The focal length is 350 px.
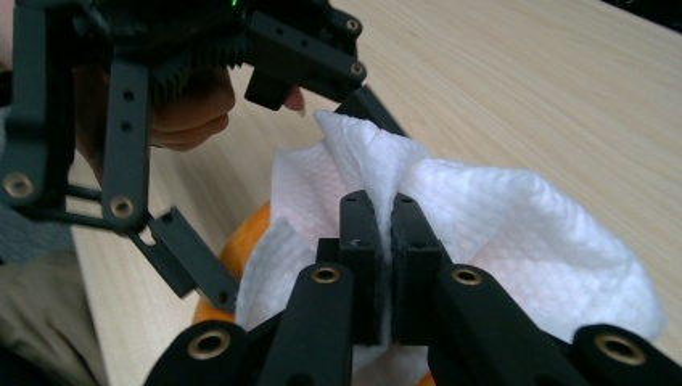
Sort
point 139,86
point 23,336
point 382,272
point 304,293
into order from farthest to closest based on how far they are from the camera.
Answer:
1. point 23,336
2. point 139,86
3. point 382,272
4. point 304,293

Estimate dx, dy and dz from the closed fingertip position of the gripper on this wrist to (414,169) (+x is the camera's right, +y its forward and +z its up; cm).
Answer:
(1.7, 1.0, 1.5)

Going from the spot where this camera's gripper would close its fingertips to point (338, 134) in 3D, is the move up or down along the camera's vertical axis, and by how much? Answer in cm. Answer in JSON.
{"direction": "up", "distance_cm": 2.7}

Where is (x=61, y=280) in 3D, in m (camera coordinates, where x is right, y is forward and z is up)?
(-0.231, 0.287, -0.073)

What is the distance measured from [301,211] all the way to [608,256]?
0.09 meters

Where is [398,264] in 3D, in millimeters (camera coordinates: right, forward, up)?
(13, 78, -16)

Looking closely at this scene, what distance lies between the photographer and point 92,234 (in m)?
0.21

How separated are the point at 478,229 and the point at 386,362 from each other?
0.147ft

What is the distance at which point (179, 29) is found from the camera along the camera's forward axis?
11.5 cm

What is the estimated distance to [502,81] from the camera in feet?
1.06

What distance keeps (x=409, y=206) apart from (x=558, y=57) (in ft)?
1.17

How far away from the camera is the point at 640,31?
38.9 cm

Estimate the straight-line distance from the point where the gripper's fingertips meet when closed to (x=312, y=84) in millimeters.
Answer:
63

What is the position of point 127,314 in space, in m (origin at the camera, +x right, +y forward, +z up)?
(-0.114, 0.186, -0.065)

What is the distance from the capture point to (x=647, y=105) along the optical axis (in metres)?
0.31

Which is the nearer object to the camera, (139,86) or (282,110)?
(139,86)

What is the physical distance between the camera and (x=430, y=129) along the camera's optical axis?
28.1 centimetres

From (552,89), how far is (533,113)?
0.05 meters

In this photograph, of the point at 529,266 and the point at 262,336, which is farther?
the point at 529,266

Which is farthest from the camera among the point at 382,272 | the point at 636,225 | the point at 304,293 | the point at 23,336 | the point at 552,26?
the point at 552,26

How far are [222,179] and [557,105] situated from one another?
28.8 centimetres

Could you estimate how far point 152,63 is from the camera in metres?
0.12

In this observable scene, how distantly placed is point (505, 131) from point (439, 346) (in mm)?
256

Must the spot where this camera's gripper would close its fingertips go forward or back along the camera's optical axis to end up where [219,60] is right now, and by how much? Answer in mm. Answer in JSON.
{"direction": "forward", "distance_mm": 21}

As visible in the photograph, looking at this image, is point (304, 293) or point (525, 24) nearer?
point (304, 293)

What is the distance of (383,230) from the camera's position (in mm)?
91

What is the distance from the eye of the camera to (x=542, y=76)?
331 mm
